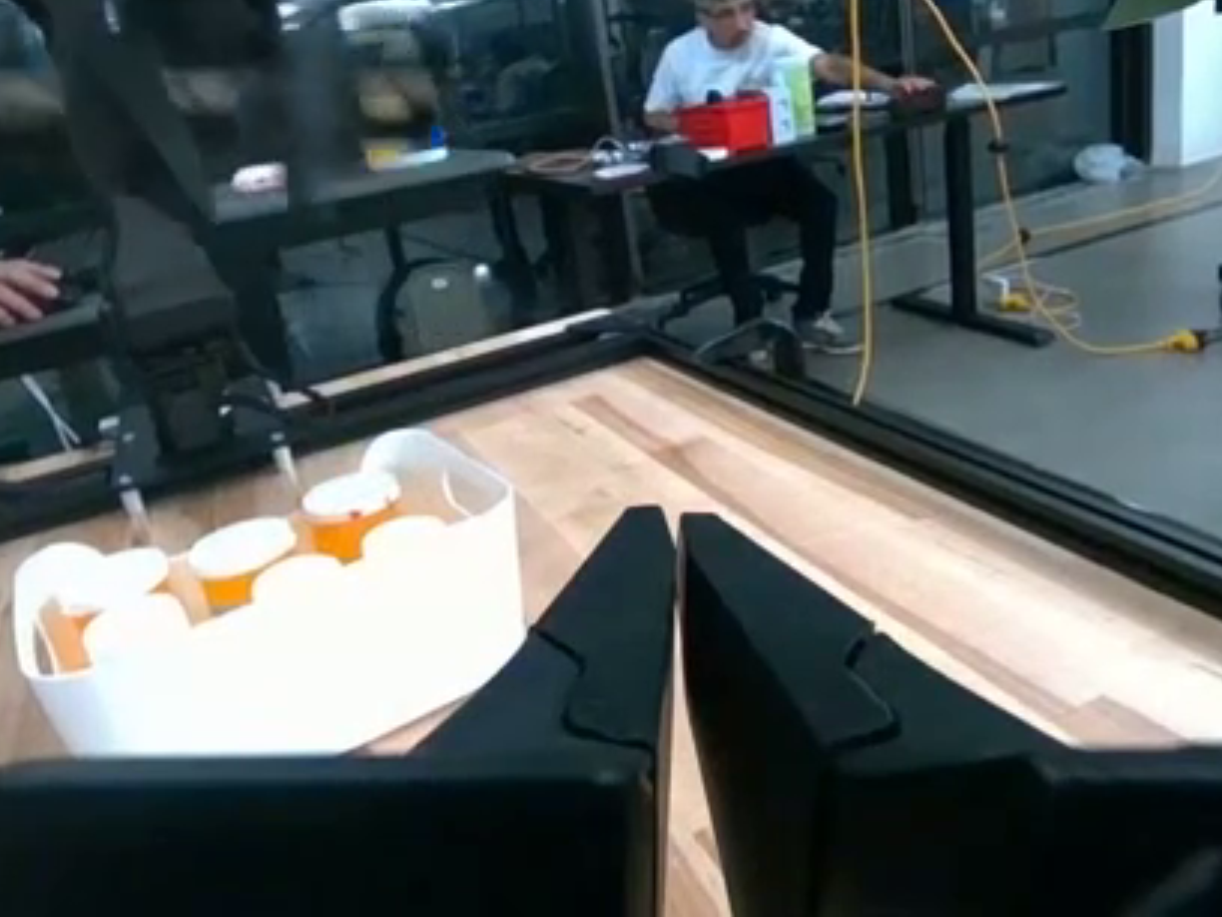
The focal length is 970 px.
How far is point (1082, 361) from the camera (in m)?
2.775
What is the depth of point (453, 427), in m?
0.753
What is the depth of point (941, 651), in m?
0.394
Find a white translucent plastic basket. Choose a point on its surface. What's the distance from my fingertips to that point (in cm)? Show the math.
Where the fingertips would meet: at (682, 545), depth ≈ 10.9 cm
White translucent plastic basket: at (351, 651), depth ≈ 38.1 cm
Ahead = object depth - fingertip depth = 38.1 - 10.9 = 27.2 cm
Right of the fingertips ≈ -10.4 cm
Down from the fingertips ≈ 8.8 cm
Straight-line distance = √(ahead² + right² + down²) = √(27.2² + (-10.4)² + 8.8²) = 30.4 cm
